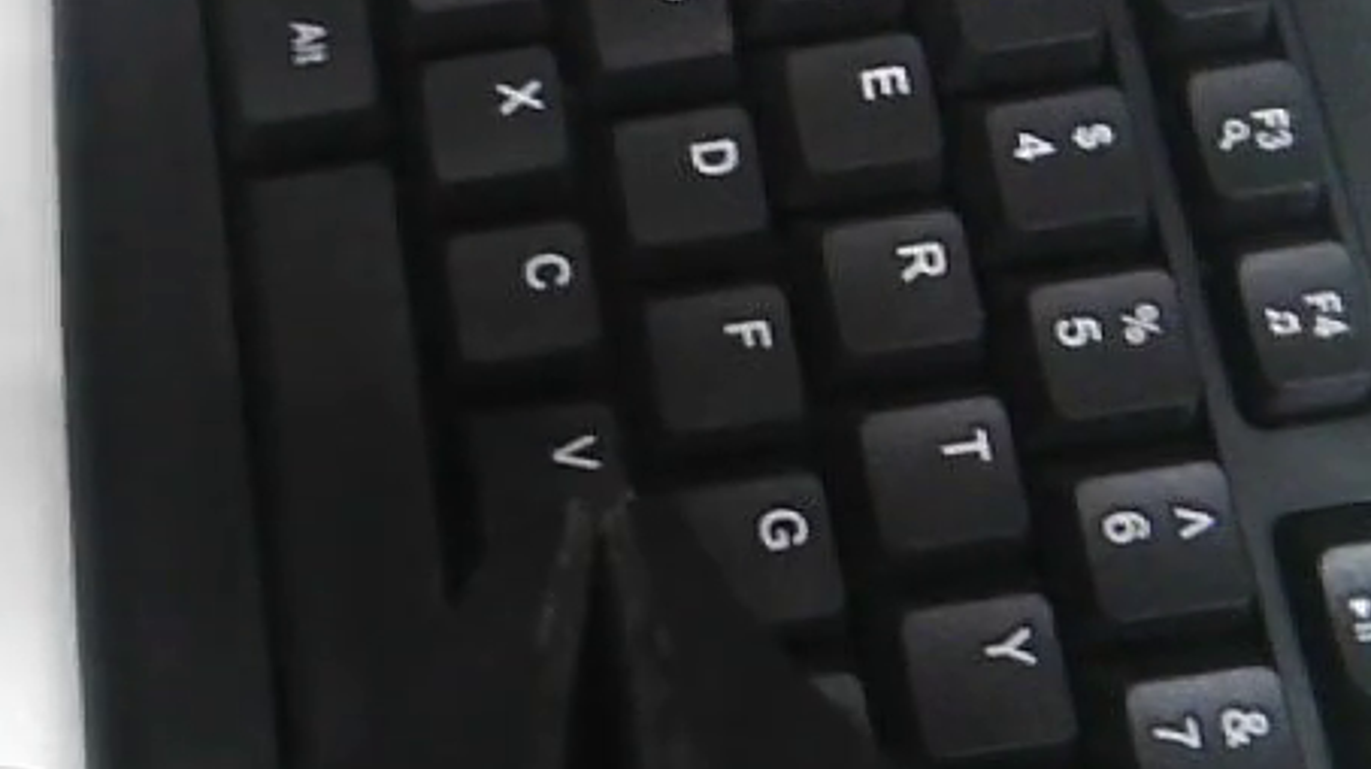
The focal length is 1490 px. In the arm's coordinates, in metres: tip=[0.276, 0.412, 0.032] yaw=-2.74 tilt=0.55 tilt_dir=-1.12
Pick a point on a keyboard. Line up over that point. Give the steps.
Keyboard: at (782, 68)
Where the gripper would land: (593, 664)
Offset right in the image ≈ 0.019 m
Offset up in the image ≈ 0.060 m
Image right, in the arm's axes = (cos(yaw), sin(yaw)) = (cos(-2.74), sin(-2.74)) = (-0.920, -0.391)
Image up, in the arm's axes = (-sin(yaw), cos(yaw)) = (0.391, -0.920)
Move = offset right * image right + offset up * image up = 0.019 * (-0.920, -0.391) + 0.060 * (0.391, -0.920) = (0.006, -0.063) m
New position = tip + move = (0.276, 0.412) + (0.006, -0.063) = (0.282, 0.349) m
Length of the move = sqrt(0.006^2 + (-0.063)^2) = 0.063 m
Lined up to begin with (within 0.02 m)? 0.063 >= 0.02, so no
